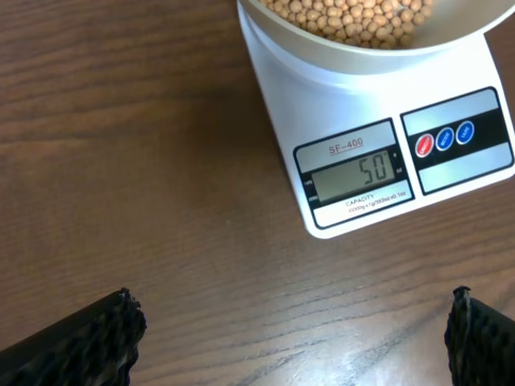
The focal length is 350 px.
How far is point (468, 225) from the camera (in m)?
0.242
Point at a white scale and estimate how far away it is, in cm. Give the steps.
Pixel: (396, 138)
Edges: (274, 124), (489, 54)
Size in the image = √((489 - 274)² + (124 - 54)²) = 226 px
True size ≈ 15.0 cm
Depth = focal length · true size / size in the image = 350 · 15.0 / 226 = 23.2 cm
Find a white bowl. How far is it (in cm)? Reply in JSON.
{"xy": [349, 62], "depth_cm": 16.0}
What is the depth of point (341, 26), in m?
0.199
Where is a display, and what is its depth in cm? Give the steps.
Pixel: (365, 172)
Edges: (315, 189), (391, 164)
Size in the image = √((391 - 315)² + (189 - 164)²) = 80 px
True size ≈ 5.1 cm
Depth = focal length · true size / size in the image = 350 · 5.1 / 80 = 22.3 cm
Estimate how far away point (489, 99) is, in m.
0.227
